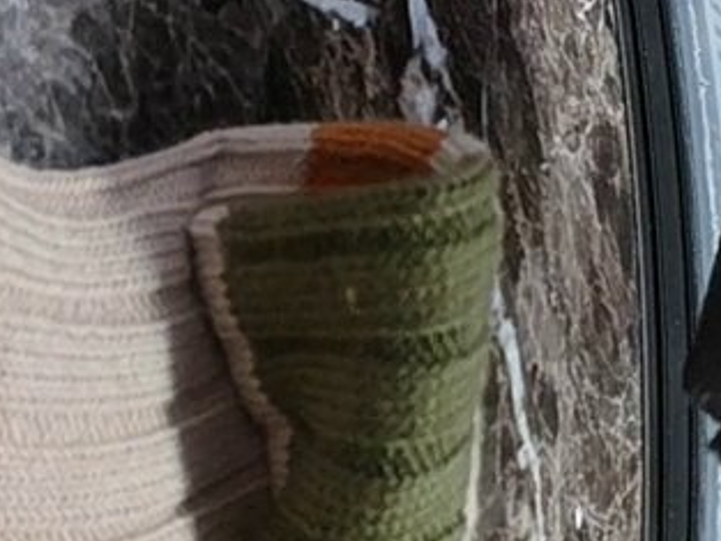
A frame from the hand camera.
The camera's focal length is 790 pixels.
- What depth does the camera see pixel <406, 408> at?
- Approximately 0.082 m
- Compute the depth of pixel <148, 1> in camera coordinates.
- Approximately 0.091 m
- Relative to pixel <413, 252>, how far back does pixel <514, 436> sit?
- Approximately 0.075 m
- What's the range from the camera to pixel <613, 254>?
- Approximately 0.194 m
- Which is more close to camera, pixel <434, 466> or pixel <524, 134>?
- Pixel <434, 466>
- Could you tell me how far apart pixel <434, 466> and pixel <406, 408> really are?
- Approximately 0.009 m
